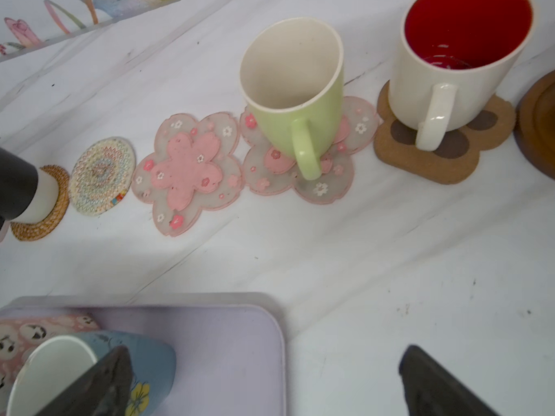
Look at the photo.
How much distance separates the camera from the point at 79,39 in centimeters? Return JSON. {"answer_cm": 46.7}
Give me the range from the camera to the point at 324,271. In centimeters, please. Return JSON. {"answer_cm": 26.1}
Estimate the camera's range to the point at 257,351. In centimeters, please. Return JSON. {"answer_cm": 25.1}
How far back from the lens is the point at 253,42 in centimeters? Return JSON. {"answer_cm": 22.2}
So how far away from us is the point at 531,187 in this picture in centimeters? Return JSON. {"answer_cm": 24.2}
The point at 47,181 — depth in centimeters? Return JSON. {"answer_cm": 35.4}
